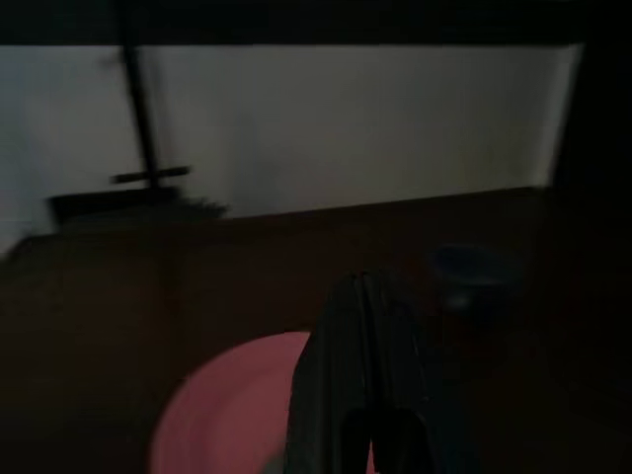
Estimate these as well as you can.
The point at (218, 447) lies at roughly 28.7 centimeters from the camera.
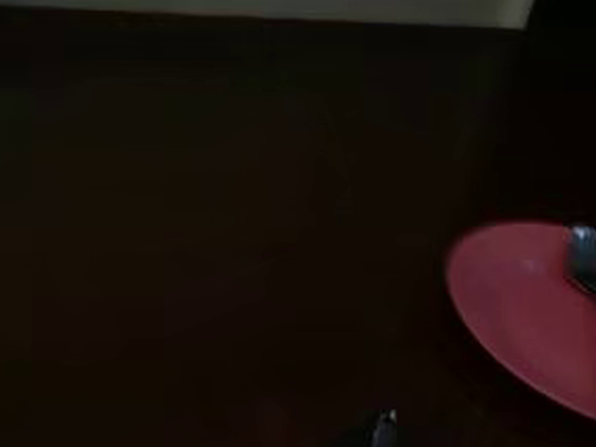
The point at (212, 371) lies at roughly 41.2 centimeters from the camera.
